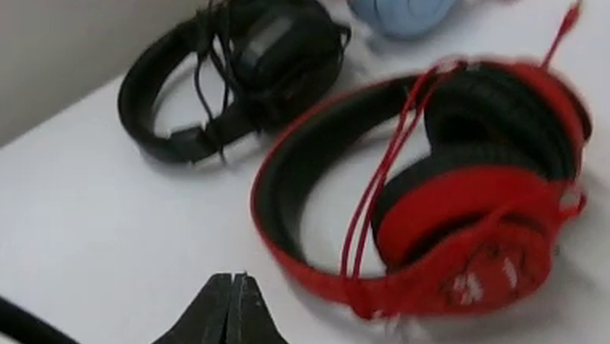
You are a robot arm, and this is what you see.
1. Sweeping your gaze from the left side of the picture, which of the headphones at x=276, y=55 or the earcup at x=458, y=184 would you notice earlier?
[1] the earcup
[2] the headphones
[2]
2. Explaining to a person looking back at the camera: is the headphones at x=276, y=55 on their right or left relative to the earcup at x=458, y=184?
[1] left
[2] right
[2]
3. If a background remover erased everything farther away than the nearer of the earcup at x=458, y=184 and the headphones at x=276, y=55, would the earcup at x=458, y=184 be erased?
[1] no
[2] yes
[1]
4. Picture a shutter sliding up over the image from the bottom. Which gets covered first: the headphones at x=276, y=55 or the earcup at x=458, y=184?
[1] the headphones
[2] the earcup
[2]
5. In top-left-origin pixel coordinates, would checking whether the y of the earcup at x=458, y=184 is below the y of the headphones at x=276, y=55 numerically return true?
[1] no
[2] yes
[1]
